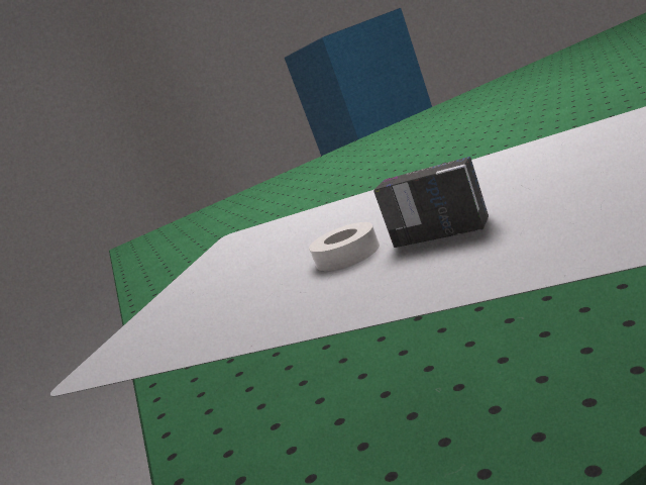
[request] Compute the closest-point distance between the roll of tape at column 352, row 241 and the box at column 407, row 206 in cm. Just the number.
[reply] 1.8
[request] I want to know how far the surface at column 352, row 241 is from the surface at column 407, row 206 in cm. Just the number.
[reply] 5.5
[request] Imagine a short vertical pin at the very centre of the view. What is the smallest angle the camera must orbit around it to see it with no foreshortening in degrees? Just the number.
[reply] 15
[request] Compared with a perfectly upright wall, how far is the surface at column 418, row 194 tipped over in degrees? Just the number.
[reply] 0
